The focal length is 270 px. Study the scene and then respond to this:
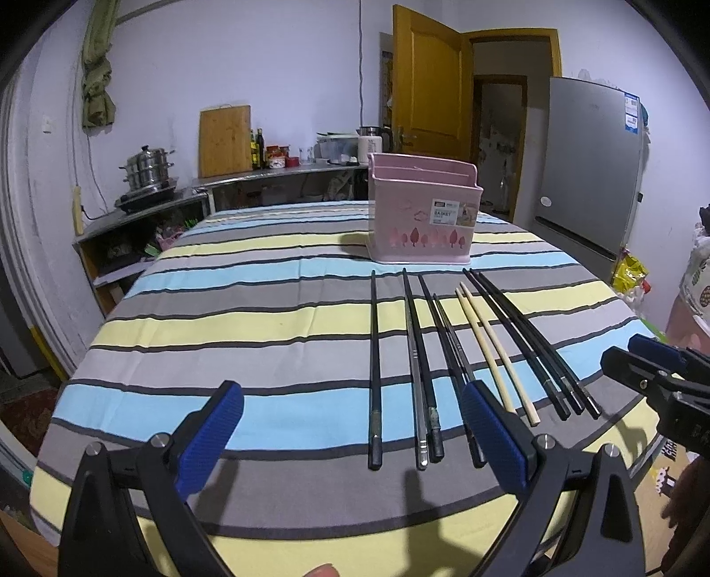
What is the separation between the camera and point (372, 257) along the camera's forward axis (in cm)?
35.9

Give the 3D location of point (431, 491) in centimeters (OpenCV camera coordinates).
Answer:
(4.5, 10.5, 12.3)

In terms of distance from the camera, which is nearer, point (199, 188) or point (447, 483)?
point (447, 483)

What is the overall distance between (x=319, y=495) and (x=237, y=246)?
37.8cm

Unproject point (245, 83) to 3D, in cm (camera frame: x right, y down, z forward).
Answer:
(-64.8, -135.6, 116.5)

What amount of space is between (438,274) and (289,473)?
278 mm

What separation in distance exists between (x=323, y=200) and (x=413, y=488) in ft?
5.856

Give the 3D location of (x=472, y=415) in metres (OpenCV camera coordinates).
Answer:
(0.048, 0.044, 0.096)

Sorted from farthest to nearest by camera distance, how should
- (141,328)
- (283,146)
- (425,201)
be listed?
(283,146) > (425,201) > (141,328)

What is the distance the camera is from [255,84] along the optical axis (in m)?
1.196

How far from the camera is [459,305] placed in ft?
0.903

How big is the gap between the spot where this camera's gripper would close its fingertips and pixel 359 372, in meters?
0.071

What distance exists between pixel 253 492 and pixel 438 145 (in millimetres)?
2124

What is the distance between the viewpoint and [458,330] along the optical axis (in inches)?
9.46

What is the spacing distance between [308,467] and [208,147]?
5.626ft

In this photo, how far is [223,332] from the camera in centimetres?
23.4

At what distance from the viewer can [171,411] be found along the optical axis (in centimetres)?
15.8

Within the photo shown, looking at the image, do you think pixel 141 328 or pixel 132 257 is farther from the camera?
pixel 132 257

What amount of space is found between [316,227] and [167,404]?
1.231ft

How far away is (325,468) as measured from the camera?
13.8cm

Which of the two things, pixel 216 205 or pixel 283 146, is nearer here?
pixel 216 205

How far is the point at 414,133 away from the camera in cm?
153.7

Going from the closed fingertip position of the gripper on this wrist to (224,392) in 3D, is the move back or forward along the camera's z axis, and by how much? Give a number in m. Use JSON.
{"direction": "back", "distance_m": 0.038}

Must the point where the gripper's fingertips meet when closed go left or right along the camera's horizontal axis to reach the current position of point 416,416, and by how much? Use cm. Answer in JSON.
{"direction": "right", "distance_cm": 4.3}

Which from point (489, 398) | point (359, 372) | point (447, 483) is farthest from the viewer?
point (359, 372)

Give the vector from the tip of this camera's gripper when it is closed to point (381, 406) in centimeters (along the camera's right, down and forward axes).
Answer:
(2.1, 3.4, 4.4)

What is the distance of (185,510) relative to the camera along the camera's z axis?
0.039 meters
